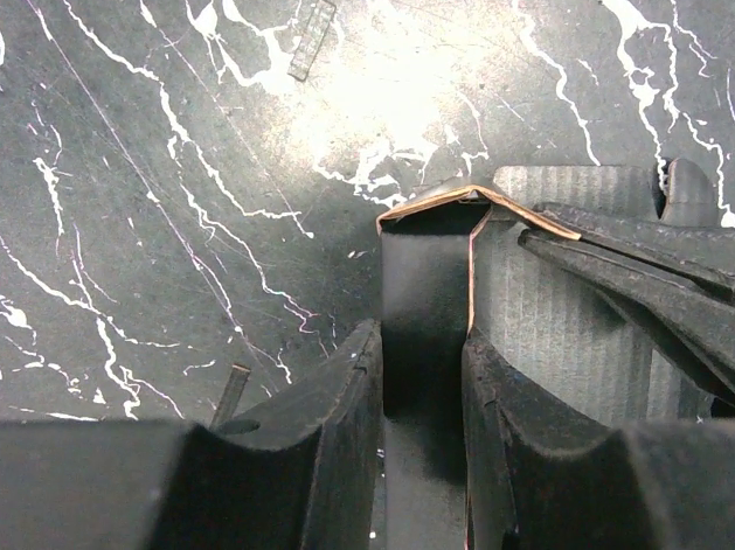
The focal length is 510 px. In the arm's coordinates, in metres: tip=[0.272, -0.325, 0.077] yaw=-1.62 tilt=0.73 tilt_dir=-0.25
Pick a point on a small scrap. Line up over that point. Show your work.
Small scrap: pixel (323, 13)
Where the gripper would land: (421, 334)
Error right in the picture ≈ -0.026 m
Error up in the picture ≈ 0.106 m
Picture right, in the arm's axes = (cos(yaw), sin(yaw)) = (cos(-1.62), sin(-1.62)) = (-0.049, -0.999)
Picture up, in the arm's axes = (-sin(yaw), cos(yaw)) = (0.999, -0.049)
Move = error right × picture right + error up × picture up = -0.026 × (-0.049, -0.999) + 0.106 × (0.999, -0.049) = (0.107, 0.021) m
New position = tip + move = (0.272, -0.325) + (0.107, 0.021) = (0.379, -0.304) m
Length of the move = √(0.107² + 0.021²) = 0.109 m
Already lined up (within 0.02 m)? 0.109 ≥ 0.02, so no
